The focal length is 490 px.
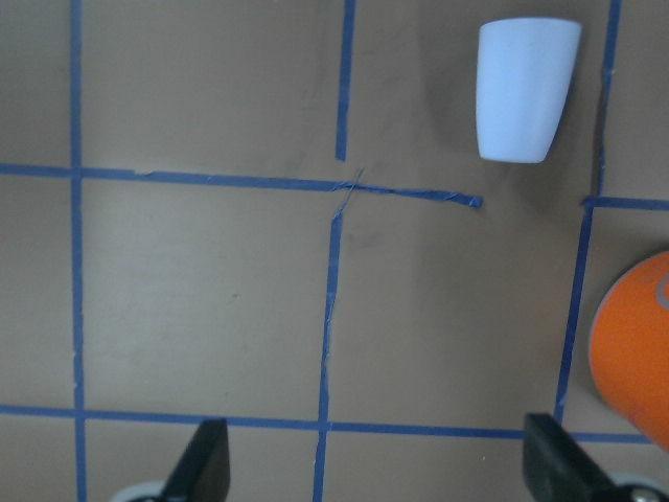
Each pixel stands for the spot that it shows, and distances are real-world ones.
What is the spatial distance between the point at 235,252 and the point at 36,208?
0.625ft

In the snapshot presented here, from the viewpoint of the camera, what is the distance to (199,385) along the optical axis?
1.595 feet

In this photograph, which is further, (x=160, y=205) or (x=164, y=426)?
(x=164, y=426)

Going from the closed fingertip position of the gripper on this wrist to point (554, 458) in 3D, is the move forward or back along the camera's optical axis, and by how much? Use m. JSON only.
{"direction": "back", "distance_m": 0.037}

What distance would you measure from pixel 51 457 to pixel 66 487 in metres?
0.037

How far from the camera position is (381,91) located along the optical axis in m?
0.440

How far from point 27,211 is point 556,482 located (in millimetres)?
489

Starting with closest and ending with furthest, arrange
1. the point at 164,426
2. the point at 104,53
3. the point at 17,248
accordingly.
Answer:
the point at 104,53
the point at 17,248
the point at 164,426

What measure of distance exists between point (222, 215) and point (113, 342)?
168 mm

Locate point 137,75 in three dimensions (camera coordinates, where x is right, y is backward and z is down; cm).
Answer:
(-17.8, -43.4, -15.9)

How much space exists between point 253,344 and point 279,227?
0.120 metres

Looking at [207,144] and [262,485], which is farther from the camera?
[262,485]

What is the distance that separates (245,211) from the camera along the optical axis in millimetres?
456

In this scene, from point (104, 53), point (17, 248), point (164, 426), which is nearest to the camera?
point (104, 53)

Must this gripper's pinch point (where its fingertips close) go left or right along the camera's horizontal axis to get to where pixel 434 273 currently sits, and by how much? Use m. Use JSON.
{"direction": "right", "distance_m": 0.083}

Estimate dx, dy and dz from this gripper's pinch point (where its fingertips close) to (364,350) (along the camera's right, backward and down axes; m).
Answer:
(0.016, -0.321, 0.040)

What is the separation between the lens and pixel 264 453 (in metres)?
0.499

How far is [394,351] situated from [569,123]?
271 millimetres

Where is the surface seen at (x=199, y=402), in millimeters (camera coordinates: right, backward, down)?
(-138, -489, 151)

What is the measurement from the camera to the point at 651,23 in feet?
1.419

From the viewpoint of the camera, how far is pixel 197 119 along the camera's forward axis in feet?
1.449

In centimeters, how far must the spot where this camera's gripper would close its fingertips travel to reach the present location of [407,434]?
36.6

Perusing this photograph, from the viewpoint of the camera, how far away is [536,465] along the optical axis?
13.5cm

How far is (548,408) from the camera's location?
1.623ft

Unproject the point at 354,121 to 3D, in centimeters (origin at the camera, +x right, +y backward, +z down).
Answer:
(1.7, -44.4, -12.0)

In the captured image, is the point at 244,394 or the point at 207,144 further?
the point at 244,394

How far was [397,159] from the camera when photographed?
45.0 centimetres
